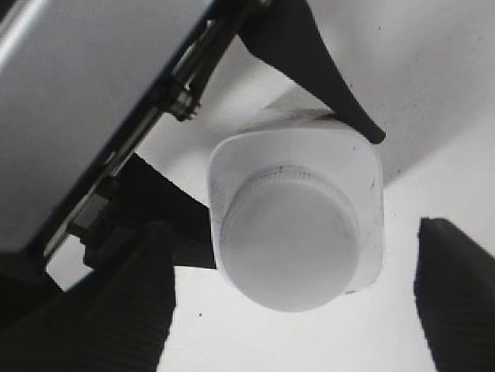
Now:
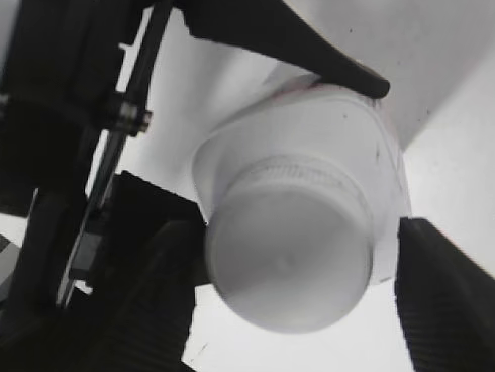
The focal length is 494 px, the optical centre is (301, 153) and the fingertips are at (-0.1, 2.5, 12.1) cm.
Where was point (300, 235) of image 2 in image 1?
[306, 230]
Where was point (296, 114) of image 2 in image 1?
[314, 137]
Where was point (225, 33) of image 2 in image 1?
[277, 59]
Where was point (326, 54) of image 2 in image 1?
[345, 96]
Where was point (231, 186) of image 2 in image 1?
[251, 180]
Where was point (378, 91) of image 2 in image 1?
[376, 137]
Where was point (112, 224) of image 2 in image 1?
[120, 193]
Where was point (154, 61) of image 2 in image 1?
[215, 65]
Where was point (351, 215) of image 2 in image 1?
[350, 224]
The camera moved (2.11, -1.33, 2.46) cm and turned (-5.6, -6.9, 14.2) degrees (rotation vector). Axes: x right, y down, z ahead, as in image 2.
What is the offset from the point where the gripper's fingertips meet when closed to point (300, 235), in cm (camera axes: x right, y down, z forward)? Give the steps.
Match in image 1: (306, 230)
Lens distortion: small
Corrected for the turn = (306, 230) rotated by (5.6, 6.9, -14.2) degrees = (378, 171)
Disparity in x = 378 - 300 = 78 px
Pixels from centre = 378 - 301 = 77 px
Depth = (focal length * move right - pixels from centre * move ahead) / disparity = (494 * 2.11 - 77 * 2.46) / 78 = (1042.34 - 189.42) / 78 = 852.92 / 78 = 10.9 cm
Right of the camera = (x - centre x) * depth / focal length = (300 - 301) * 10.9 / 494 = 0.0 cm
Down from the camera = (y - centre y) * depth / focal length = (235 - 153) * 10.9 / 494 = 1.8 cm
Offset = (right, down, depth) - fingertips = (0.0, 1.8, 10.9) - (-0.1, 2.5, 12.1) = (0.1, -0.7, -1.2) cm
Between the fingers? maybe
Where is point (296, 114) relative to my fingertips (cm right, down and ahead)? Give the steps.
Match in image 1: (314, 137)
Lens distortion: small
Corrected for the turn = (314, 137) rotated by (5.6, 6.9, -14.2) degrees = (363, 78)
Disparity in x = 363 - 296 = 67 px
Pixels from centre = 363 - 301 = 62 px
Depth = (focal length * move right - pixels from centre * move ahead) / disparity = (494 * 2.11 - 62 * 2.46) / 67 = (1042.34 - 152.52) / 67 = 889.82 / 67 = 13.3 cm
Right of the camera = (x - centre x) * depth / focal length = (296 - 301) * 13.3 / 494 = -0.1 cm
Down from the camera = (y - centre y) * depth / focal length = (114 - 153) * 13.3 / 494 = -1.1 cm
Offset = (right, down, depth) - fingertips = (-0.1, -1.1, 13.3) - (-0.1, 2.5, 12.1) = (0.0, -3.6, 1.2) cm
Between the fingers? no
